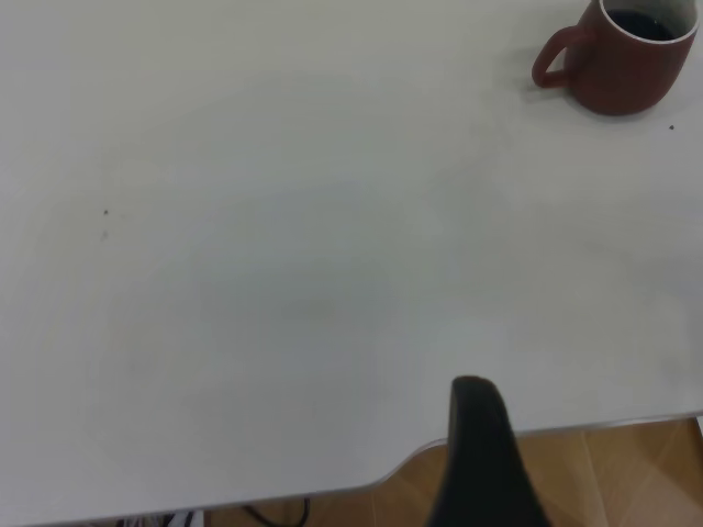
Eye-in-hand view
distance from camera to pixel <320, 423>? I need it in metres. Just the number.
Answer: 0.474
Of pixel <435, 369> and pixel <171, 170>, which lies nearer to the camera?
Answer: pixel <435, 369>
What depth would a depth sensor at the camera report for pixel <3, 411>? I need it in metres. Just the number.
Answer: 0.479
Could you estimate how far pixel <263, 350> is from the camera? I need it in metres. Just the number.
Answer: 0.498
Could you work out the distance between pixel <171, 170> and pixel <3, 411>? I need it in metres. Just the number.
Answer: 0.224
